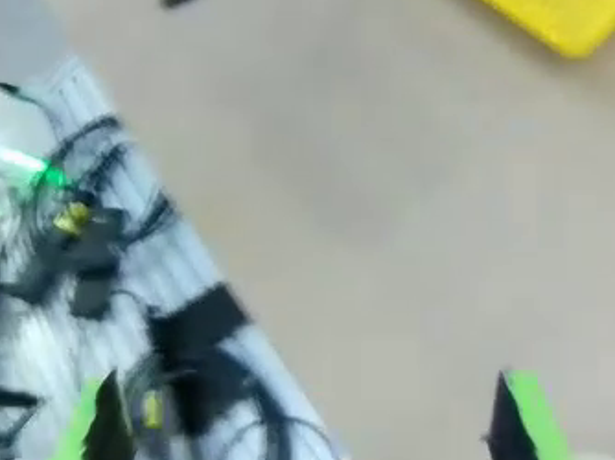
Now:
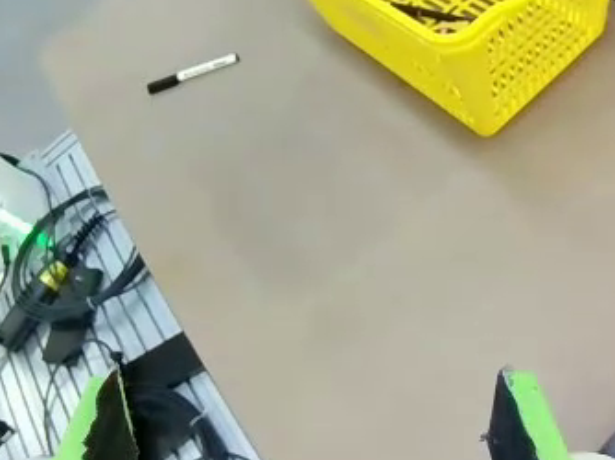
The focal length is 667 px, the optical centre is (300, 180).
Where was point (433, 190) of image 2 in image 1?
[514, 119]
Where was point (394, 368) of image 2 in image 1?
[483, 333]
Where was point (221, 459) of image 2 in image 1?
[279, 423]
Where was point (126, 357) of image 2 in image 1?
[161, 310]
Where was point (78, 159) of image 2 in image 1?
[83, 84]
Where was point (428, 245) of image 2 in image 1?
[513, 186]
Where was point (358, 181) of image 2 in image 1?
[424, 108]
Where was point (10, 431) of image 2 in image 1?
[39, 400]
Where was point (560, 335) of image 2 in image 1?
out of view
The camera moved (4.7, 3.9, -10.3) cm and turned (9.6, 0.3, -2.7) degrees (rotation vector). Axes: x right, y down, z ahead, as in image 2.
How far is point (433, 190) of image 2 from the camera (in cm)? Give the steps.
In image 1: (514, 119)
Lens distortion: too large to triangulate
Estimated depth ≈ 64.9 cm
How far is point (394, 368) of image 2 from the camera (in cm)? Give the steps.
In image 1: (483, 333)
Lens distortion: too large to triangulate
Estimated depth ≈ 56.9 cm
